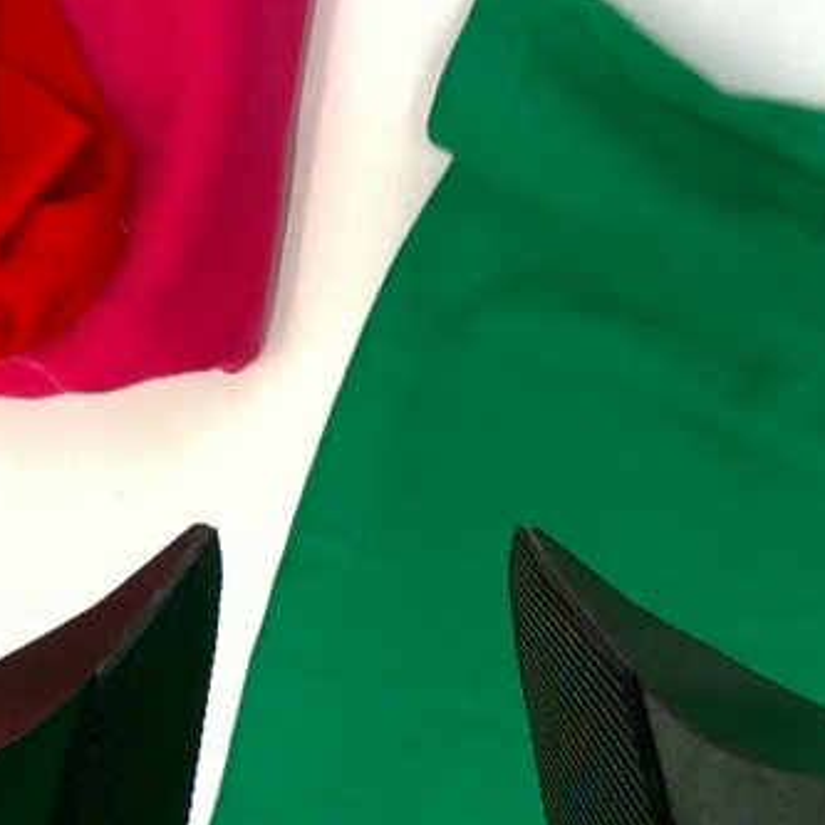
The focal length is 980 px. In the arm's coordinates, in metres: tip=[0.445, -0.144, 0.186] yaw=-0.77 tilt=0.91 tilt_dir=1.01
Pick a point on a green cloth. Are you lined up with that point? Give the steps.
Green cloth: at (823, 375)
Going straight down, the gripper lands at: (500, 495)
Error right in the image ~ 0.093 m
Error up in the image ~ 0.036 m
Image right, in the arm's axes = (cos(yaw), sin(yaw)) = (cos(-0.77), sin(-0.77)) = (0.718, -0.696)
Image up, in the arm's axes = (-sin(yaw), cos(yaw)) = (0.696, 0.718)
Move = error right * image right + error up * image up = 0.093 * (0.718, -0.696) + 0.036 * (0.696, 0.718) = (0.092, -0.039) m
Goal = tip + move = (0.445, -0.144) + (0.092, -0.039) = (0.537, -0.183) m
Length of the move = sqrt(0.092**2 + (-0.039)**2) = 0.100 m
Lined up (within 0.02 m)? 0.100 >= 0.02, so no
